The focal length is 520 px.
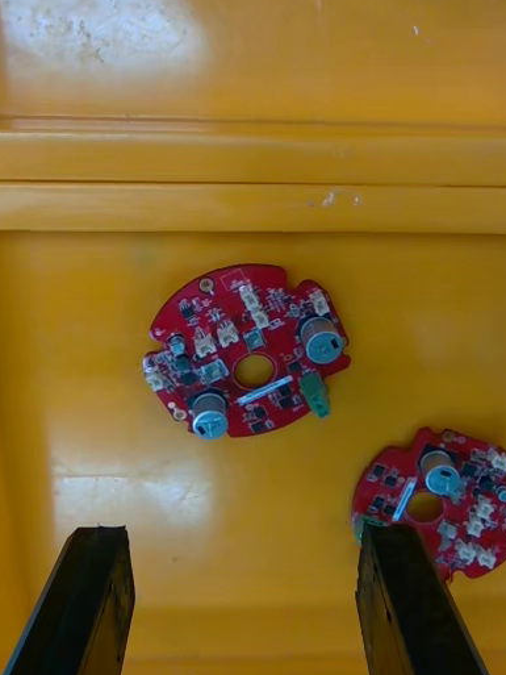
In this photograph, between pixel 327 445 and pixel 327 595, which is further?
pixel 327 595

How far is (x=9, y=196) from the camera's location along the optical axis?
15.7 centimetres

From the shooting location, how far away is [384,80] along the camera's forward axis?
0.682 ft

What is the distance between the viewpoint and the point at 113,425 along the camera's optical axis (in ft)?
0.857

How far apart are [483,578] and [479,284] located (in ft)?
0.593

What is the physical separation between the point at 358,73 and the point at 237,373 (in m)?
0.143

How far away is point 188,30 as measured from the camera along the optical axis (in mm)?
198

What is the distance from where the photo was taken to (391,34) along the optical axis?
0.201m

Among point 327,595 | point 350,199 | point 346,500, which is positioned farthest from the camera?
point 327,595

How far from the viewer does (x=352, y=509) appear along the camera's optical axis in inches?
11.20

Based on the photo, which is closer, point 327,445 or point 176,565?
point 327,445

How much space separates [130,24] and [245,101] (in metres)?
0.054

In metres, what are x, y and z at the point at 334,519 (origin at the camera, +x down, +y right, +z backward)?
(0.098, 0.044, -0.289)

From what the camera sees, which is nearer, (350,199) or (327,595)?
(350,199)

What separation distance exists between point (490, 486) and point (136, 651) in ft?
0.743

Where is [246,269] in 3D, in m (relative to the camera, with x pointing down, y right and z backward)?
(-0.030, -0.003, -0.223)

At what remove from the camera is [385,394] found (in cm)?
26.1

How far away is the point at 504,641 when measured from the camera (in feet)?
1.085

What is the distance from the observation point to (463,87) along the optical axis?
0.210 meters

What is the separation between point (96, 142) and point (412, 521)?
0.243 meters

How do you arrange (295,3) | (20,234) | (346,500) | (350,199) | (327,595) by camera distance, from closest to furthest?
1. (350,199)
2. (295,3)
3. (20,234)
4. (346,500)
5. (327,595)

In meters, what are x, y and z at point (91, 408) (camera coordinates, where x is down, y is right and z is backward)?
(0.035, -0.080, -0.257)

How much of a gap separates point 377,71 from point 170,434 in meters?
0.194
